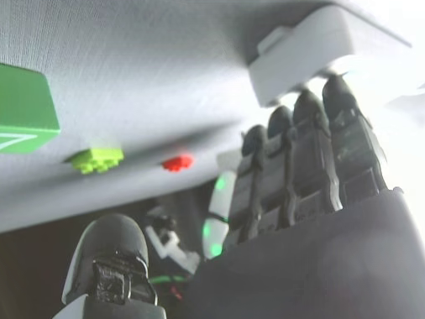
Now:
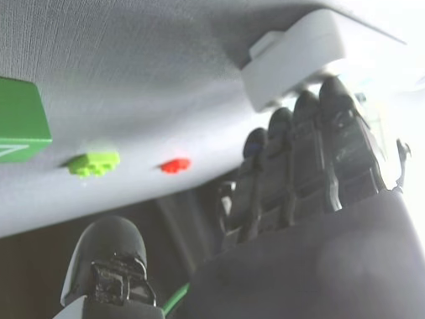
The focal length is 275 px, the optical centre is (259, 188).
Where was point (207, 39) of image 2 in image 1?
[217, 33]
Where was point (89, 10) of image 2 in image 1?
out of view
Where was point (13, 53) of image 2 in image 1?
[25, 41]
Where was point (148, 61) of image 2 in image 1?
[157, 55]
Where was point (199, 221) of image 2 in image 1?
[199, 220]
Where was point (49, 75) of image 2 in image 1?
[58, 66]
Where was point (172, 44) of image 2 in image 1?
[182, 37]
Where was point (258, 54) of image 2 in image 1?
[266, 50]
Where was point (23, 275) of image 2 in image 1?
[22, 272]
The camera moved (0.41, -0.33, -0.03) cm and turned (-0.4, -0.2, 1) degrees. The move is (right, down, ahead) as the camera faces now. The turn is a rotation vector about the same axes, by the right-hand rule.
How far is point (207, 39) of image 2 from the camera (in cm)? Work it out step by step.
Match in image 1: (217, 33)
Lens distortion: small
Corrected for the turn = (217, 33) rotated by (0.4, 0.2, -1) degrees = (215, 31)
Parallax in x = 215 - 207 = 8 px, too small to triangulate
Depth ~ 14.1 cm
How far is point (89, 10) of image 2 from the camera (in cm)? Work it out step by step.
Match in image 1: out of view, so can't triangulate
Depth ~ 9.8 cm
